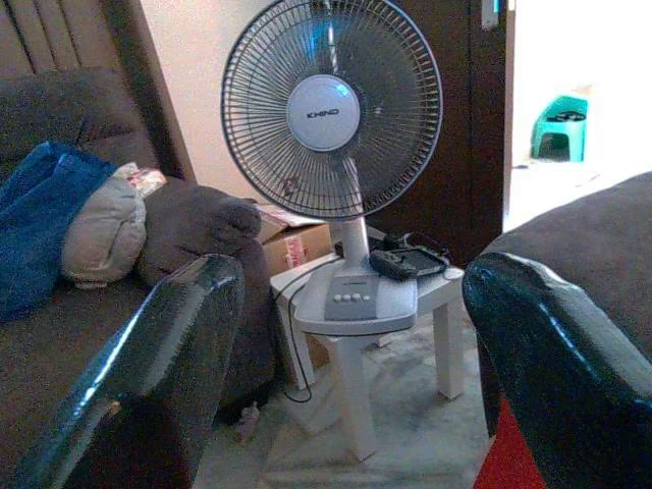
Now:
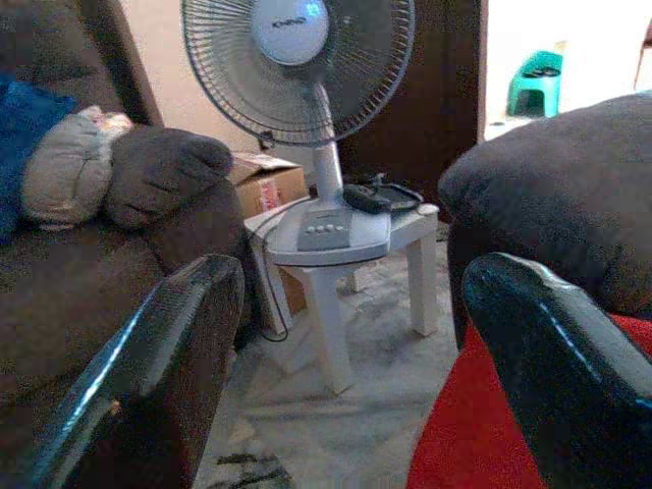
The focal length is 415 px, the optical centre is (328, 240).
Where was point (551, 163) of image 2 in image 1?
[585, 266]
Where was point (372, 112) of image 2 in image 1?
[400, 191]
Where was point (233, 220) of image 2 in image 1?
[260, 280]
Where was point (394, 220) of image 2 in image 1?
[421, 285]
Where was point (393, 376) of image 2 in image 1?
[418, 443]
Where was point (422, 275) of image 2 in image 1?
[448, 339]
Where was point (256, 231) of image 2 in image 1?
[282, 291]
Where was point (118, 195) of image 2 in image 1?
[150, 256]
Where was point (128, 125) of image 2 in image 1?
[162, 181]
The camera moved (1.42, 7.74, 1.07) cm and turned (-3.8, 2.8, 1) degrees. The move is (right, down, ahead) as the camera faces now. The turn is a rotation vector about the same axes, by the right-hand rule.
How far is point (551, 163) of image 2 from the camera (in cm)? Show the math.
Same point in image 1: (585, 266)
Lens distortion: small
With the camera's turn undone = (585, 266) rotated by (3.8, -2.8, -1) degrees = (558, 234)
Shift in y = 234 - 163 = 71 px
Pixels from centre = 234 - 240 = -6 px
Depth = (focal length · move down - pixels from centre · move ahead) / shift = (415 · 7.74 - (-6) · 1.07) / 71 = (3212.1 - (-6.42)) / 71 = 3218.52 / 71 = 45.3 cm
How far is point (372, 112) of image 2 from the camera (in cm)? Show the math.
Same point in image 1: (400, 191)
Lens distortion: small
With the camera's turn undone = (400, 191) rotated by (3.8, -2.8, -1) degrees = (379, 162)
Shift in y = 162 - 112 = 50 px
Pixels from centre = 162 - 240 = -78 px
Depth = (focal length · move down - pixels from centre · move ahead) / shift = (415 · 7.74 - (-78) · 1.07) / 50 = (3212.1 - (-83.46)) / 50 = 3295.56 / 50 = 65.9 cm
